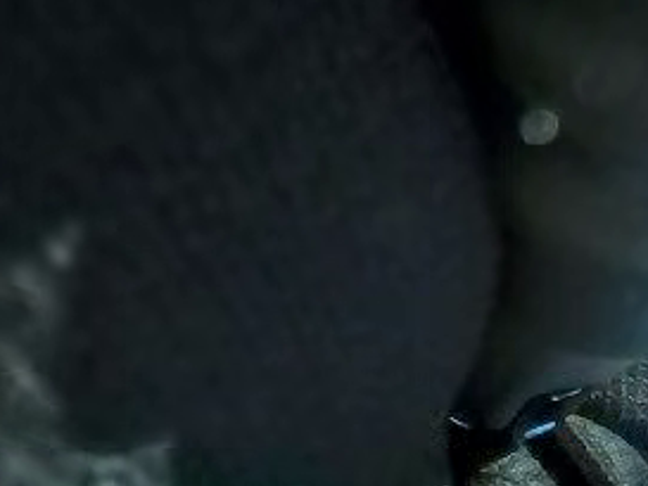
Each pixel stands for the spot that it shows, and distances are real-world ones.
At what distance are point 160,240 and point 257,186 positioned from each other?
0.011 meters

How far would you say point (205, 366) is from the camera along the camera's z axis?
0.065 meters

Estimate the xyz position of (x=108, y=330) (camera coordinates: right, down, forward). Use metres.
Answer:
(-0.018, 0.007, 0.060)

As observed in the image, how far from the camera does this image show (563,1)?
6.5 centimetres

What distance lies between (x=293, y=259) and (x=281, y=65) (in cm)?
1.8

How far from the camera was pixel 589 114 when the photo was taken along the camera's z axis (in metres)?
0.070

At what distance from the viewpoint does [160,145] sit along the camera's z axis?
0.204 ft

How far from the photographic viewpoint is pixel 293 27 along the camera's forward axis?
0.070 m

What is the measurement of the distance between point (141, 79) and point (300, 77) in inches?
0.63

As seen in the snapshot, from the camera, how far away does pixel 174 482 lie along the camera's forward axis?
0.064 meters

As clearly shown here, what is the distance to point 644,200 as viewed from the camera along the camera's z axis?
2.89 inches

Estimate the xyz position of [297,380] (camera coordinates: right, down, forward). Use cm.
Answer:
(-0.3, 1.4, 7.2)

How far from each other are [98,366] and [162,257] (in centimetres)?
1.0

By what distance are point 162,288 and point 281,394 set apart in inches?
0.66

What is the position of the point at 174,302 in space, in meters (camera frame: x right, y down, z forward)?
(-0.013, 0.005, 0.063)

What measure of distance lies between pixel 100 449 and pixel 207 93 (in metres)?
0.032

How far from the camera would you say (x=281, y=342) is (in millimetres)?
70

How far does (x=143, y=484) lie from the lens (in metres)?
0.062
